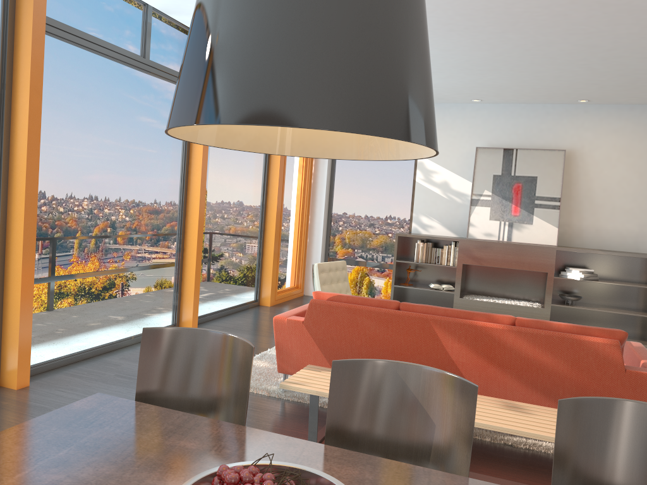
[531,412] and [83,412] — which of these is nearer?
[83,412]

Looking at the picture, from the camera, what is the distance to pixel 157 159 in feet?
18.3

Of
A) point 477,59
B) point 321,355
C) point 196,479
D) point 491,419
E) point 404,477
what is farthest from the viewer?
point 477,59

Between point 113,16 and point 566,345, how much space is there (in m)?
4.43

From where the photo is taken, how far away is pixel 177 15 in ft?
17.1

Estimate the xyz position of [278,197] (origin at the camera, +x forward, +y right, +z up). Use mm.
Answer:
(7868, -634, 566)

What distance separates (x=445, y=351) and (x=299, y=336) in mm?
1062

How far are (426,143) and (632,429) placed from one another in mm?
1216

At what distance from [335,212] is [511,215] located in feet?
9.06

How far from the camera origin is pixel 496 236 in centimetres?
787

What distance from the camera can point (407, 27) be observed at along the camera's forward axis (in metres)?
1.01

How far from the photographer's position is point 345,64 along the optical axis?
0.93 meters

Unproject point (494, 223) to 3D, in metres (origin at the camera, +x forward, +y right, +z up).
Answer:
(7.91, 2.41, 0.20)

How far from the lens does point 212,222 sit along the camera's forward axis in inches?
262

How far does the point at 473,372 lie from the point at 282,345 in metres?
1.39

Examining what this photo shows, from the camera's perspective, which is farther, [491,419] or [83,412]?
[491,419]

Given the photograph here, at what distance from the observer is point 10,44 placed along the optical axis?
3.91m

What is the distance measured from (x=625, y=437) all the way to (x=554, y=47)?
460 centimetres

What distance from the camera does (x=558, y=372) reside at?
3.51m

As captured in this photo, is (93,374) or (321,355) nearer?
(321,355)

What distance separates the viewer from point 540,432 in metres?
2.99

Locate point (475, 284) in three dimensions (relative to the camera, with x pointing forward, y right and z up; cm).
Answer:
(769, 209, -64)

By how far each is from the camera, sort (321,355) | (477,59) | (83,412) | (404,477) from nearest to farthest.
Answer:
(404,477), (83,412), (321,355), (477,59)
